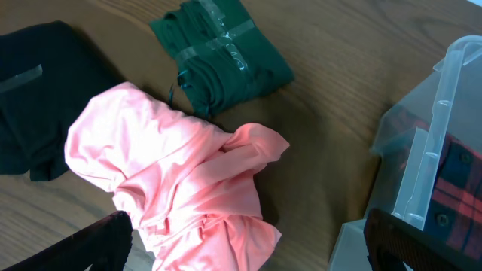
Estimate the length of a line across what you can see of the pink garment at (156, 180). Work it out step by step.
Physical span ≈ 20.4 cm
Edges: (65, 152), (260, 214)
Span in pixels = √((260 − 65)² + (214 − 152)²) = 205 px
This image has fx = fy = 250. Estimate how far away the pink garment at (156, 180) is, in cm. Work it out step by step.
Distance from the camera = focal length × physical span / span in pixels = 250 × 20.4 / 205 = 24.9 cm
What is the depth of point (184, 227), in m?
0.24
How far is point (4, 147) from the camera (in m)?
0.24
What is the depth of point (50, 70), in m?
0.27
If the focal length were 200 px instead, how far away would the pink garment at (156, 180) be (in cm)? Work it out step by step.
Distance from the camera = focal length × physical span / span in pixels = 200 × 20.4 / 205 = 19.9 cm
